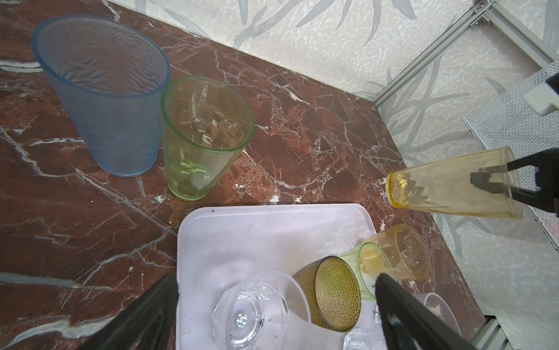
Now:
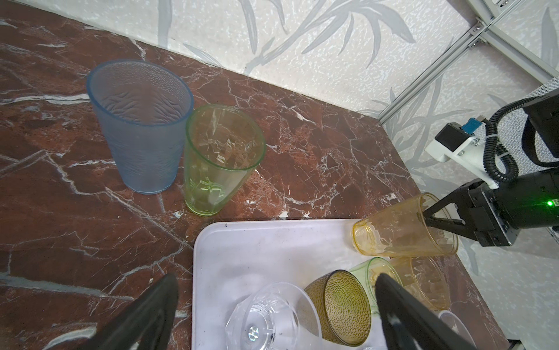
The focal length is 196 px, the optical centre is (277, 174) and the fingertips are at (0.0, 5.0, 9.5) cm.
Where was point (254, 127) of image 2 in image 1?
[242, 105]
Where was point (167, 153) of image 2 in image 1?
[142, 130]
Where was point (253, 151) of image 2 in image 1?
[240, 130]
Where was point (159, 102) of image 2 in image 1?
[132, 72]
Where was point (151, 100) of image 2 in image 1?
[122, 69]
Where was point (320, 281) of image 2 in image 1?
[311, 267]
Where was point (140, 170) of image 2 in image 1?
[113, 150]
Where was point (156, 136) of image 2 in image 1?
[126, 110]
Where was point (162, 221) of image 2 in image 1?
[142, 206]
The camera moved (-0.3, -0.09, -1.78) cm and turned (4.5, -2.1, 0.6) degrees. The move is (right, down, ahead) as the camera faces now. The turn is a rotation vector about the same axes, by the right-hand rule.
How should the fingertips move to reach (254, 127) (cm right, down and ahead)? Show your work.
Match in image 1: (242, 105)
Lens distortion: small
Corrected for the turn = (242, 105) rotated by (-4.5, 2.1, -0.6) degrees = (249, 123)
Parallax in x = 249 - 254 = -5 px, too small to triangulate
Depth ≈ 23.2 cm
Right of the camera ≈ -2.7 cm
Down from the camera ≈ -5.1 cm
From the fingertips = (right, down, depth) - fingertips = (-2.7, -5.1, 23.2) - (0.0, 5.0, 9.5) = (-2.7, -10.1, 13.7) cm
Between the fingers? no
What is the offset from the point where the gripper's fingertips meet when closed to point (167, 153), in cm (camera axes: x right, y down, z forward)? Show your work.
Match in image 1: (142, 130)
Lens distortion: small
Corrected for the turn = (142, 130) rotated by (-4.5, 2.1, -0.6) degrees = (154, 148)
Parallax in x = 154 - 167 = -13 px
Pixels from centre = 154 - 277 = -123 px
Depth = (focal length × move right - pixels from centre × move ahead) / parallax = (196 × (-0.3) - (-123) × (-1.78)) / (-13) = (-58.8 - 218.94) / (-13) = -277.74 / (-13) = 21.4 cm
Right of the camera ≈ -12.1 cm
Down from the camera ≈ -2.1 cm
From the fingertips = (right, down, depth) - fingertips = (-12.1, -2.1, 21.4) - (0.0, 5.0, 9.5) = (-12.1, -7.1, 11.9) cm
Between the fingers? no
